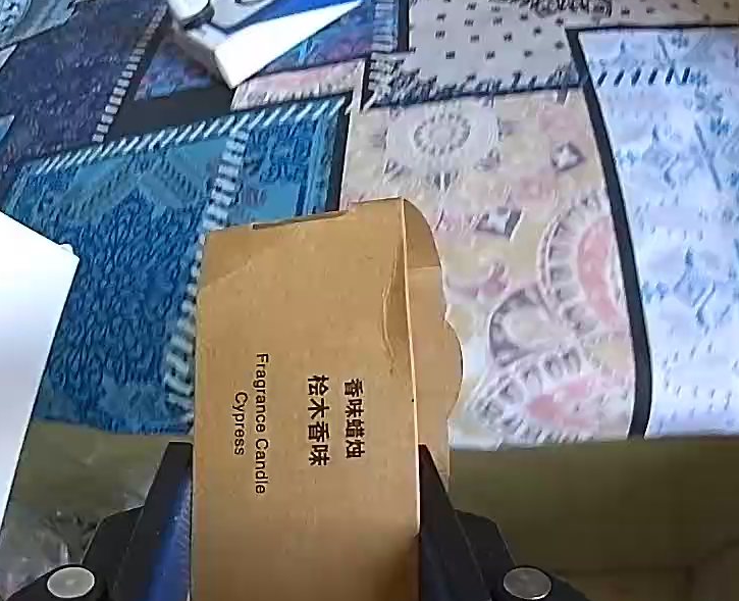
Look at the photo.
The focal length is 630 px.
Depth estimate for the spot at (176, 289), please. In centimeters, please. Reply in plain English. The camera sees the spot at (176, 289) at a depth of 29.9 centimetres.
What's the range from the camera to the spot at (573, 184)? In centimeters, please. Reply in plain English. The camera depth at the spot at (573, 184) is 27.4 centimetres.
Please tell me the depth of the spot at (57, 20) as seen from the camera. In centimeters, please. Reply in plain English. From the lens, the spot at (57, 20) is about 53.7 centimetres away.
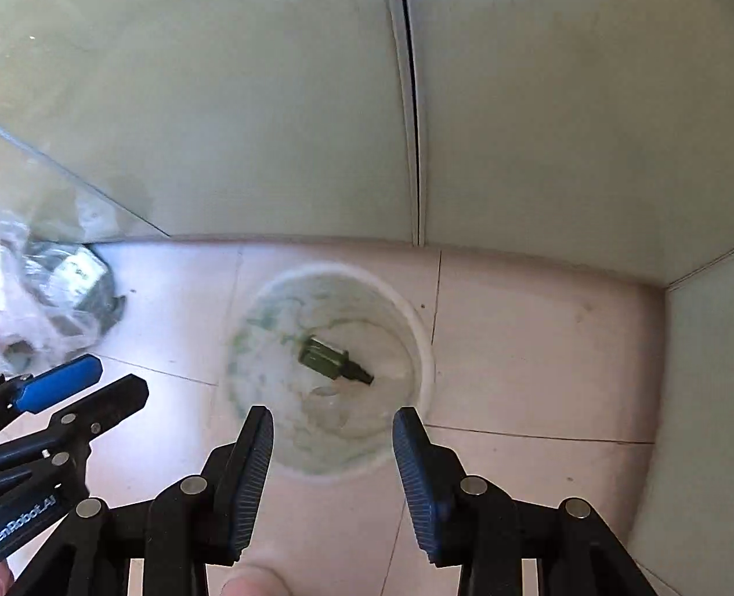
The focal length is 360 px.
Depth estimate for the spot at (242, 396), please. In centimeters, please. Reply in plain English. The camera sees the spot at (242, 396) at a depth of 29.8 centimetres.
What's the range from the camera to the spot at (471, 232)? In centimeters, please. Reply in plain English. The camera depth at the spot at (471, 232) is 32.5 centimetres.
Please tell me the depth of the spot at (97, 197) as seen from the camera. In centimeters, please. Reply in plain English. From the lens, the spot at (97, 197) is about 31.7 centimetres away.
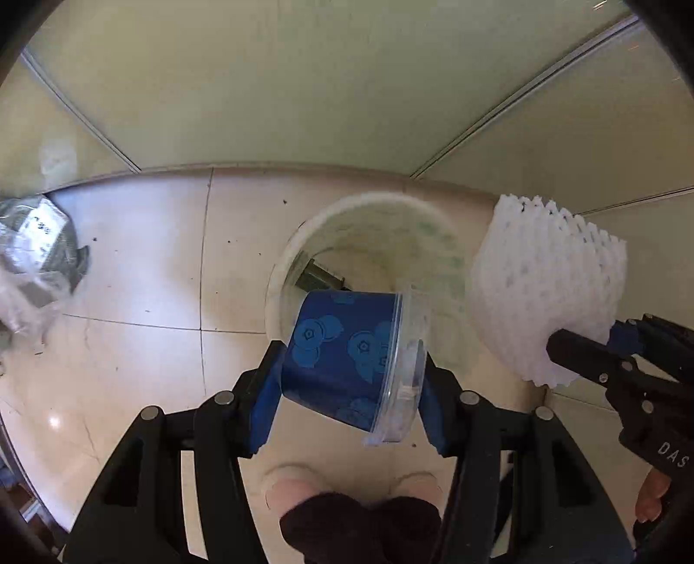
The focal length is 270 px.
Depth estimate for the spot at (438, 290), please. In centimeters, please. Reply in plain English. The camera sees the spot at (438, 290) at a depth of 26.9 centimetres.
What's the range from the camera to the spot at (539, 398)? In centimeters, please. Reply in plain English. The camera depth at the spot at (539, 398) is 45.6 centimetres.
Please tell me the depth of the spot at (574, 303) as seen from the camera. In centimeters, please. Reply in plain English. From the lens, the spot at (574, 303) is about 8.5 centimetres away.
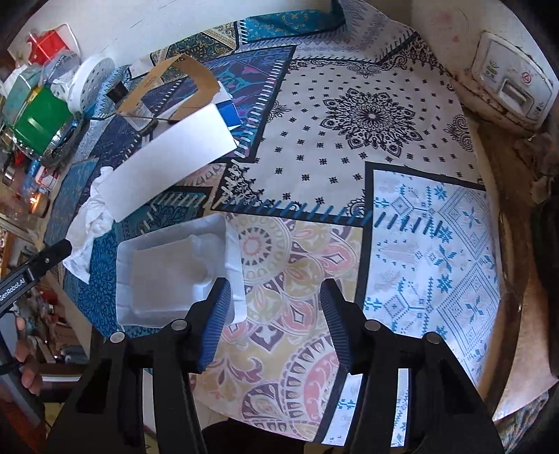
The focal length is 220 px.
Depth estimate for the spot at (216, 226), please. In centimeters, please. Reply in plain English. The camera sees the spot at (216, 226) at a depth of 13.7 centimetres.
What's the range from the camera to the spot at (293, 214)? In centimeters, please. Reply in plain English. The camera depth at the spot at (293, 214) is 15.7 centimetres.
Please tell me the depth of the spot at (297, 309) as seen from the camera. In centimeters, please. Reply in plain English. From the lens, the spot at (297, 309) is about 13.4 centimetres away.
